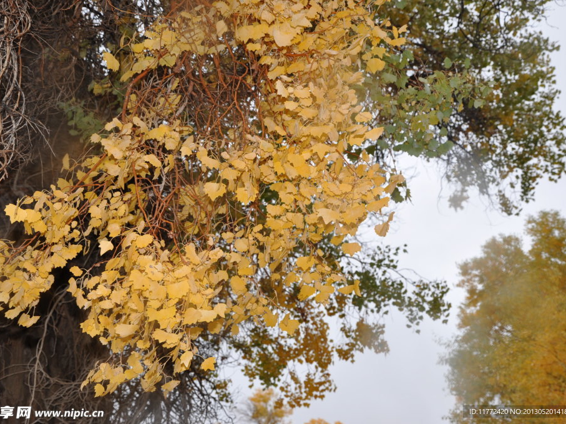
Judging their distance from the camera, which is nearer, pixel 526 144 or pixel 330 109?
pixel 330 109

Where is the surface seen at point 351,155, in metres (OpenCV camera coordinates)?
(0.45, -0.37, 3.18)

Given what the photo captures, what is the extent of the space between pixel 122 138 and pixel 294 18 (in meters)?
0.87

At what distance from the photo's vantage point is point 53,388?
352 centimetres

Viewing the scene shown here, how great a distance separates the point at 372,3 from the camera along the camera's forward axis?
3.44 meters

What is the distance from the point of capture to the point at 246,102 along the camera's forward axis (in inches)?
104

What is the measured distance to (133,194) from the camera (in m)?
2.31

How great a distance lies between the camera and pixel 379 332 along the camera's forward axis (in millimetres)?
5571

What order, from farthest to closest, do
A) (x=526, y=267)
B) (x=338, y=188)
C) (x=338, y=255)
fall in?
1. (x=526, y=267)
2. (x=338, y=255)
3. (x=338, y=188)

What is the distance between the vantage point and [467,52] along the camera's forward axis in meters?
5.67

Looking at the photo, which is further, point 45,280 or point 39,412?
point 39,412

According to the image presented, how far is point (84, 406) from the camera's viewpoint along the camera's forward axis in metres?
3.37

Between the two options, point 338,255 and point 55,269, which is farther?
point 338,255

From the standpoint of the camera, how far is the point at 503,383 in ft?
37.5

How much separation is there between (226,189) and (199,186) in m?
0.14

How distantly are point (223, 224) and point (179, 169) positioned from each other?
49cm

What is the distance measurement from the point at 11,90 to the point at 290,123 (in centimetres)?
138

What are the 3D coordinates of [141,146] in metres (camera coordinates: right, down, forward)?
(-0.67, -0.31, 2.32)

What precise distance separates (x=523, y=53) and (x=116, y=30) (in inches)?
200

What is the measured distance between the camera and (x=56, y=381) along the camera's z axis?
3.18 meters

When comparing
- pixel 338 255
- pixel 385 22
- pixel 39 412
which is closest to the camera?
pixel 385 22

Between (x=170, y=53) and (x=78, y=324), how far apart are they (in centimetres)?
240

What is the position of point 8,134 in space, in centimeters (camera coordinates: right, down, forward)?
(-141, -40, 250)
